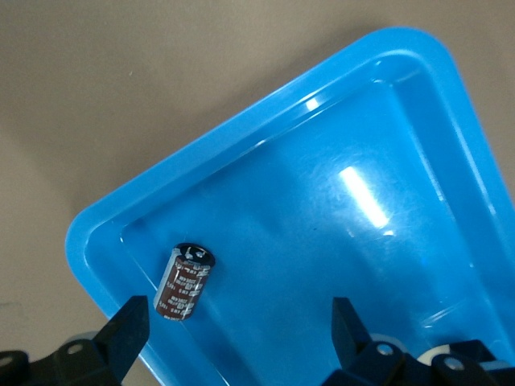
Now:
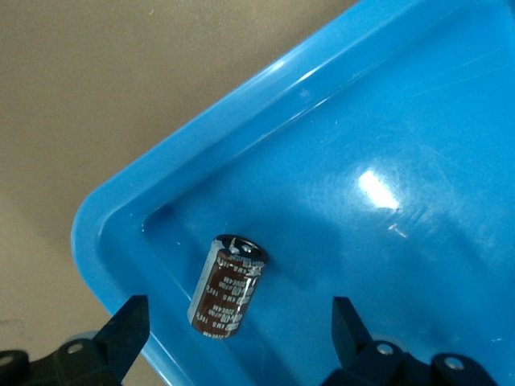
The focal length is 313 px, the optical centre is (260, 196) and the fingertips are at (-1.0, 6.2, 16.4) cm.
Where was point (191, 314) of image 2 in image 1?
[155, 302]
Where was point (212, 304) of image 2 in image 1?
[170, 295]
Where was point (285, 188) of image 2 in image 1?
[231, 209]
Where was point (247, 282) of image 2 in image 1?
[199, 280]
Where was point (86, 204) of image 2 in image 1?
[78, 219]
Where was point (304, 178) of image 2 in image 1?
[246, 202]
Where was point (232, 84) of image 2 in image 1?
[200, 131]
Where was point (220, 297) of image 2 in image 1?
[177, 291]
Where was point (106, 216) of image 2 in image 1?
[93, 228]
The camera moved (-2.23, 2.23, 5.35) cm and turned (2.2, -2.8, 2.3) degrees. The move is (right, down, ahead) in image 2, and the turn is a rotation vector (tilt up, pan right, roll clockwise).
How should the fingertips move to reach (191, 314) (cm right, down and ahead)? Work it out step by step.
Match in image 1: (155, 302)
Lens distortion: small
Without the rotation = (155, 302) rotated by (-2.2, 2.8, -2.3) degrees = (175, 318)
Parallax in x = 175 - 191 = -16 px
Pixels from centre = 175 - 260 = -85 px
Depth = (focal length · move right - pixels from centre · move ahead) / parallax = (313 · (-2.23) - (-85) · 5.35) / (-16) = (-697.99 - (-454.75)) / (-16) = -243.24 / (-16) = 15.2 cm
Right of the camera = (x - centre x) · depth / focal length = (191 - 260) · 15.2 / 313 = -3.4 cm
Down from the camera = (y - centre y) · depth / focal length = (314 - 196) · 15.2 / 313 = 5.7 cm
From the fingertips = (right, down, depth) - fingertips = (-3.4, 5.7, 15.2) - (-1.0, 6.2, 16.4) = (-2.4, -0.5, -1.2) cm
Would the fingertips close on that exact spot? maybe
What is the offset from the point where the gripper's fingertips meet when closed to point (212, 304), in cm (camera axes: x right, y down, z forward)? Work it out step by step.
Match in image 1: (170, 295)
Lens distortion: small
Without the rotation = (170, 295) rotated by (-2.2, 2.8, -2.3) degrees = (190, 310)
Parallax in x = 190 - 212 = -22 px
Pixels from centre = 190 - 260 = -70 px
Depth = (focal length · move right - pixels from centre · move ahead) / parallax = (313 · (-2.23) - (-70) · 5.35) / (-22) = (-697.99 - (-374.5)) / (-22) = -323.49 / (-22) = 14.7 cm
Right of the camera = (x - centre x) · depth / focal length = (212 - 260) · 14.7 / 313 = -2.3 cm
Down from the camera = (y - centre y) · depth / focal length = (304 - 196) · 14.7 / 313 = 5.1 cm
From the fingertips = (right, down, depth) - fingertips = (-2.3, 5.1, 14.7) - (-1.0, 6.2, 16.4) = (-1.3, -1.1, -1.7) cm
Would the fingertips close on that exact spot? maybe
